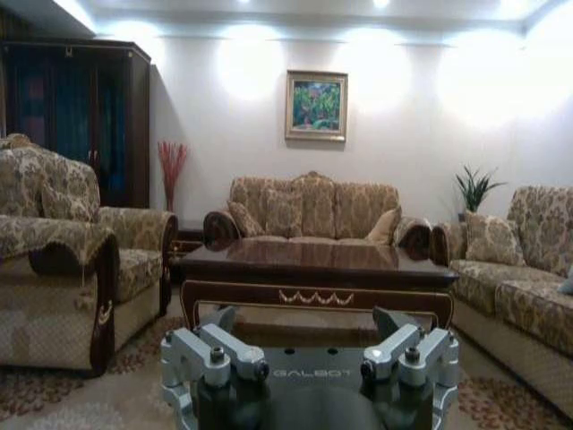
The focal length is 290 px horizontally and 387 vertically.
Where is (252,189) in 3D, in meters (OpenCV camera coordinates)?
(-0.454, -0.251, 3.394)

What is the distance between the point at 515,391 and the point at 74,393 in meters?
2.38

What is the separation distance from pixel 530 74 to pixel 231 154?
11.877 ft

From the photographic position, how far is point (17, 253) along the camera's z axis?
1.40 meters

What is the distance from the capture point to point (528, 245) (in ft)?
7.43

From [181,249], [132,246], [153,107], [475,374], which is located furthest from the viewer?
[153,107]

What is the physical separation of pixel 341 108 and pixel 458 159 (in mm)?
1526

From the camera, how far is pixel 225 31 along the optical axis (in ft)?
11.87

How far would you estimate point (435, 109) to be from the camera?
3571 mm

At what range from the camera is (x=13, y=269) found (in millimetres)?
1440

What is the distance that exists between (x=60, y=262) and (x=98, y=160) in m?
2.37

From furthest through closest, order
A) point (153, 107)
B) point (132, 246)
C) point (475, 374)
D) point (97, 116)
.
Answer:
point (153, 107) > point (97, 116) > point (132, 246) > point (475, 374)

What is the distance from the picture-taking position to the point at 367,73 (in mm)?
3588

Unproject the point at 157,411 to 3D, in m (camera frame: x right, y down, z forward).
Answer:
(-0.650, 0.701, 1.381)

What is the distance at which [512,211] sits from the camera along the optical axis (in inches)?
97.08

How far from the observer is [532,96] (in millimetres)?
3365

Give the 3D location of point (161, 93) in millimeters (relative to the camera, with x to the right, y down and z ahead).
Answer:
(-1662, -1189, 3674)

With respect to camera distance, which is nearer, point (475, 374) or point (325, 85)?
point (475, 374)

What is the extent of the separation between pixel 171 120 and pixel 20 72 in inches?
66.02

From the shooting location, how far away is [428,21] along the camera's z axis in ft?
11.36

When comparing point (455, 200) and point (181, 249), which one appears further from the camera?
point (455, 200)

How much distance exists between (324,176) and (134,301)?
230.9cm
